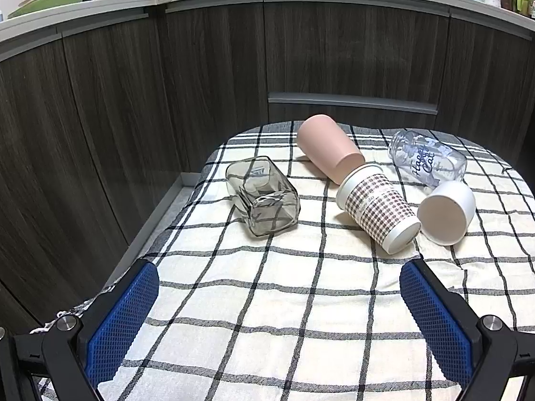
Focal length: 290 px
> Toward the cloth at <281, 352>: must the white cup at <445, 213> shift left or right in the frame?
left
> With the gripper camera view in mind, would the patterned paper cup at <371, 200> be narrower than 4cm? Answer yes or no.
No.
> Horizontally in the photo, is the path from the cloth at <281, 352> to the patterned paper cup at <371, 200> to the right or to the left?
right
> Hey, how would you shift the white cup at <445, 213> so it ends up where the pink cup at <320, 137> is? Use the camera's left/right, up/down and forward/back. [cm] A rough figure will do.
left 13, up 10, forward 13
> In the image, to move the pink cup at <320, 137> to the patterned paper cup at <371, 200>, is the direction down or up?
down
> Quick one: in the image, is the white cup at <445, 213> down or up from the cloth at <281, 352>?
up
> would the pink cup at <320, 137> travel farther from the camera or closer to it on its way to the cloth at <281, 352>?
closer
